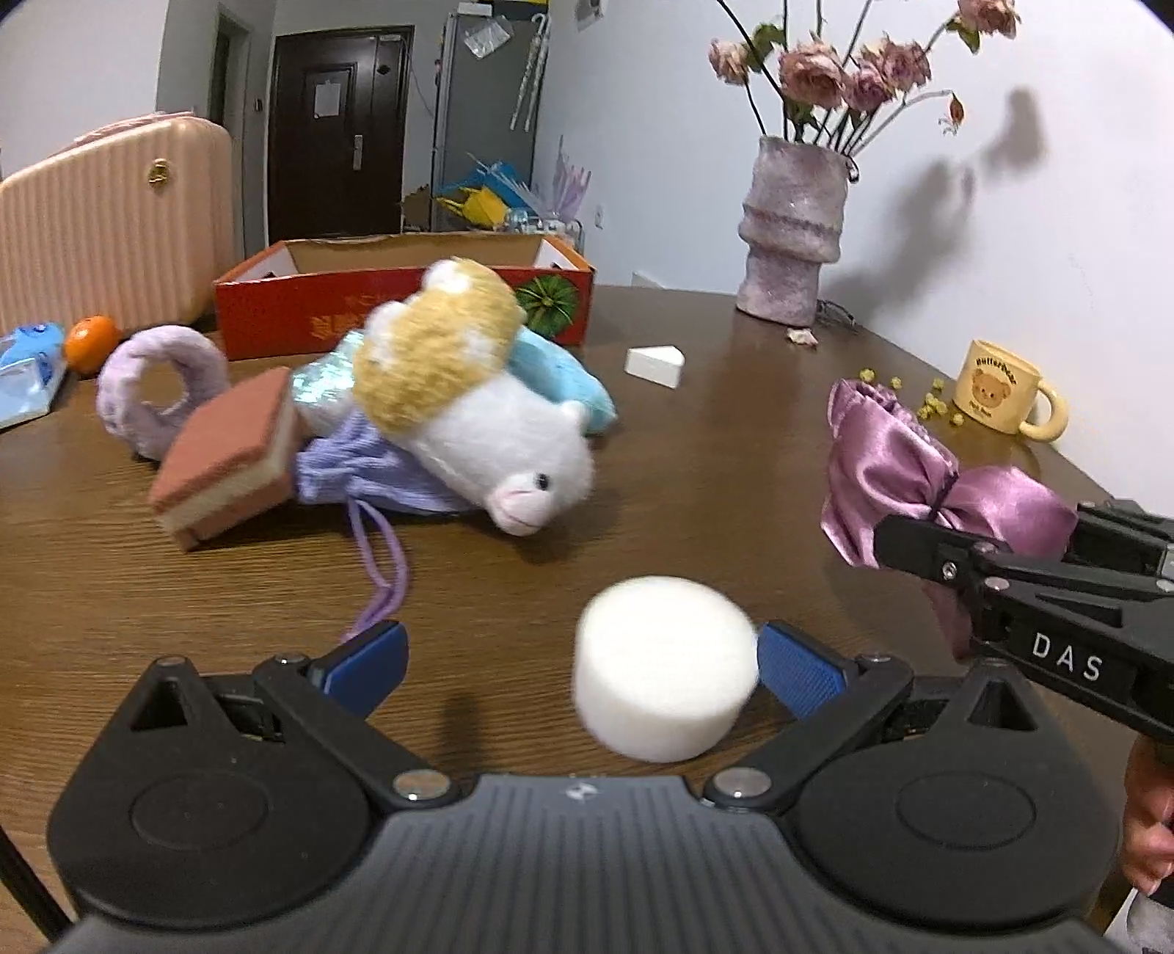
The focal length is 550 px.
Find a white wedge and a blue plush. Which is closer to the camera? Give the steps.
White wedge: at (656, 364), depth ~ 41.3 cm
Blue plush: at (565, 374), depth ~ 31.6 cm
Depths: 31.6 < 41.3
Answer: blue plush
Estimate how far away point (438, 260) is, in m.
0.594
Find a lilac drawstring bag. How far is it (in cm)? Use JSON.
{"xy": [366, 478], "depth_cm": 23.3}
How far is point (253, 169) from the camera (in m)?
3.150
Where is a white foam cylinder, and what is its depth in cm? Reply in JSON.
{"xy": [664, 686], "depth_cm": 14.9}
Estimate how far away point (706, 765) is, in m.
0.161
